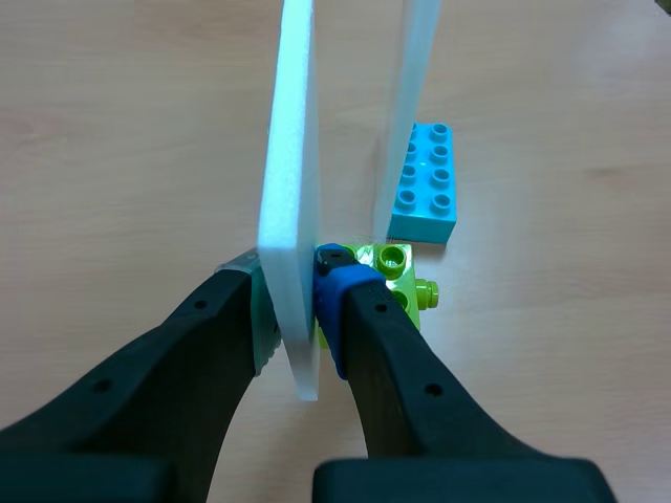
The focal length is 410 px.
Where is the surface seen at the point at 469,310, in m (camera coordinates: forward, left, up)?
(0.193, -0.060, -0.029)

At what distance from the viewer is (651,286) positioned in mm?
202

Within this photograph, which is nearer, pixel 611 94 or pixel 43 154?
pixel 43 154

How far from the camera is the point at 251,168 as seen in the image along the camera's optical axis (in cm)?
24.0

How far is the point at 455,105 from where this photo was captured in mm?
272

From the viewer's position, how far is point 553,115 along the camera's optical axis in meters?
0.268

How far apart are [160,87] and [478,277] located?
0.241 metres

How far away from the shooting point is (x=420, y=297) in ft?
0.435

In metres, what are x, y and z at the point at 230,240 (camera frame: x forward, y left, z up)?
(0.213, 0.058, 0.005)

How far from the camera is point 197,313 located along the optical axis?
0.085 meters

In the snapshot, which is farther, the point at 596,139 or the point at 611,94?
the point at 611,94

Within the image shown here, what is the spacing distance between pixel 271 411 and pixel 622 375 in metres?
0.154

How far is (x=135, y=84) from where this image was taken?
0.281 metres

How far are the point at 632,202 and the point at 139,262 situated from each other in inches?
10.60

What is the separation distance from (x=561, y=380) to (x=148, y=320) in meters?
0.188

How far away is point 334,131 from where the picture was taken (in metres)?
0.258

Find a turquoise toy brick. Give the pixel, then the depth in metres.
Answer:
(421,188), 0.202 metres

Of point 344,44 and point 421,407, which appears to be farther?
point 344,44
